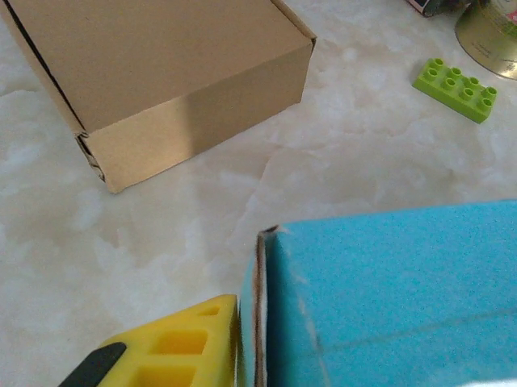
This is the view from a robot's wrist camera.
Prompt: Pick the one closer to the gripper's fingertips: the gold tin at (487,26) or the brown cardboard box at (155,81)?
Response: brown cardboard box

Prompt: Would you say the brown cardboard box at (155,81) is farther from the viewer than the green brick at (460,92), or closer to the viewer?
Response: closer

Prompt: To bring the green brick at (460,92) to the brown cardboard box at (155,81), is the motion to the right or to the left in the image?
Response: left

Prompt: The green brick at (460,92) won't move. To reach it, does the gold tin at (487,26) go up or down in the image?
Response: down

